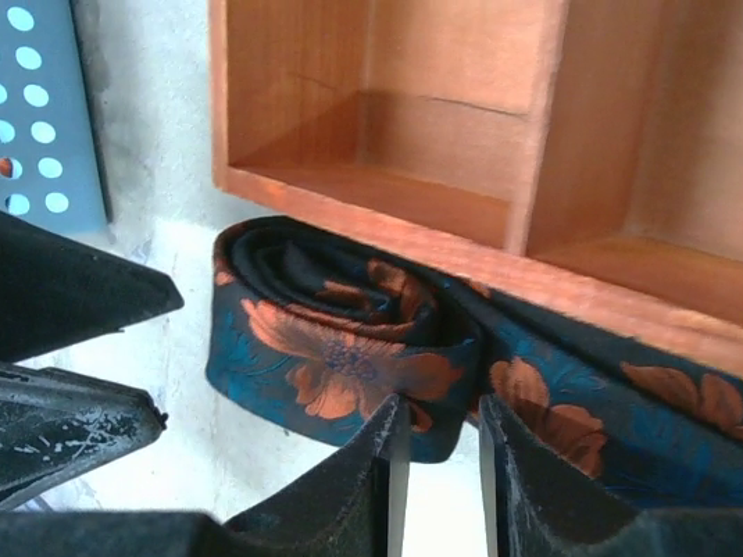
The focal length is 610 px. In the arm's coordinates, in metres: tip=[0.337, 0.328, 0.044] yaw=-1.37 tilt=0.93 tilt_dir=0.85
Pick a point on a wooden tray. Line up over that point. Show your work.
Wooden tray: pixel (722, 172)
Where the gripper would land: (443, 405)
Offset right in the image ≈ 0.056 m
Offset up in the image ≈ 0.054 m
Image right, in the arm's axes = (cos(yaw), sin(yaw)) = (cos(-1.37), sin(-1.37)) = (0.199, -0.980)
Image up, in the arm's axes = (-sin(yaw), cos(yaw)) = (0.980, 0.199)
Move = offset right * image right + offset up * image up = 0.056 * (0.199, -0.980) + 0.054 * (0.980, 0.199) = (0.064, -0.044) m
Goal = tip + move = (0.337, 0.328) + (0.064, -0.044) = (0.401, 0.284) m
Distance to move = sqrt(0.064^2 + (-0.044)^2) = 0.078 m
Lined up already (within 0.02 m)? 0.078 >= 0.02, so no
